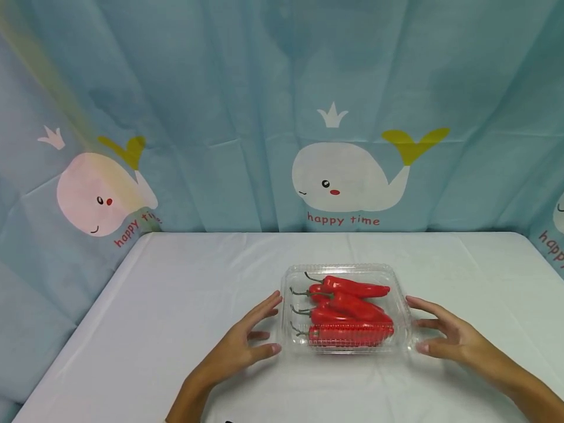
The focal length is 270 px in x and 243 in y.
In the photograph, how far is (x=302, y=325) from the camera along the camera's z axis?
0.533m

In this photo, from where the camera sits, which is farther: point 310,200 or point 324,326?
point 310,200

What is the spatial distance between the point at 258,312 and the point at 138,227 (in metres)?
0.493

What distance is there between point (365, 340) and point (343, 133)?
0.415 metres

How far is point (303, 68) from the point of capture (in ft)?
1.491

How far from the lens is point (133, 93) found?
1.601ft

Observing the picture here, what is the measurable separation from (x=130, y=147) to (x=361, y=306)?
56.8 cm

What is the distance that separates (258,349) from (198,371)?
9.0 centimetres

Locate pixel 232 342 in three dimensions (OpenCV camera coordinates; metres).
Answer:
(-0.075, 0.221, 0.417)

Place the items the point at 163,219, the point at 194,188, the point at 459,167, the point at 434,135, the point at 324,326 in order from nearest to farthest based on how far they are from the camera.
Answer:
the point at 324,326 < the point at 434,135 < the point at 459,167 < the point at 194,188 < the point at 163,219

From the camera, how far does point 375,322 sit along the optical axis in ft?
1.547

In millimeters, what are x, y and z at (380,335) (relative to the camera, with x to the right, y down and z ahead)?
(170, 239, 471)

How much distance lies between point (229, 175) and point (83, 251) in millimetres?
365

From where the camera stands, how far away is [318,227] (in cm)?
73.3

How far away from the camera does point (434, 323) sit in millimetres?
470

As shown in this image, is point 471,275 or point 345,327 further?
point 471,275

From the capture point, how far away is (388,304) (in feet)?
1.742

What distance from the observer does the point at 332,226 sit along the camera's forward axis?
0.716 m

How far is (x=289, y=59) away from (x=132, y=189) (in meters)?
0.539

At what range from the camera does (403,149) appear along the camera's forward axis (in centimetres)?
52.3

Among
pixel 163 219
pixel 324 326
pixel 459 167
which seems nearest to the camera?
pixel 324 326

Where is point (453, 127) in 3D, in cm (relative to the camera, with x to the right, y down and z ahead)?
(31.1, -16.9, 49.0)

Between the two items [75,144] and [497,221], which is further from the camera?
[497,221]
